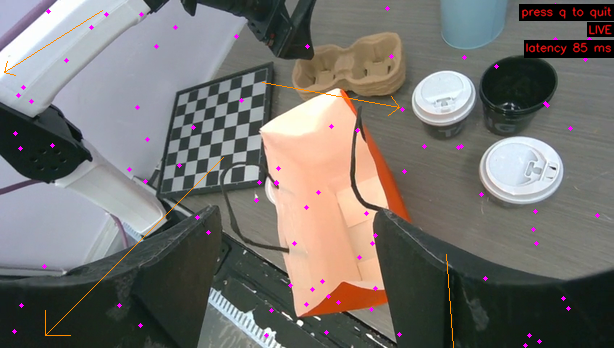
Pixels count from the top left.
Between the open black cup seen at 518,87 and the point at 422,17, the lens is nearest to the open black cup seen at 518,87.
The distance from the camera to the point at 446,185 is 51.9 centimetres.
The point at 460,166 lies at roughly 51.9 centimetres from the camera.
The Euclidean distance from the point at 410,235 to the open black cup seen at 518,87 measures 49.8 centimetres.
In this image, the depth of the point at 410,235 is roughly 10.6 centimetres.
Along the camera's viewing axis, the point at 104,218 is 82.5 centimetres out.
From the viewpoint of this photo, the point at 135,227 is 53.3 centimetres away.
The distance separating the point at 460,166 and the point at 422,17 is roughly 33.8 centimetres.
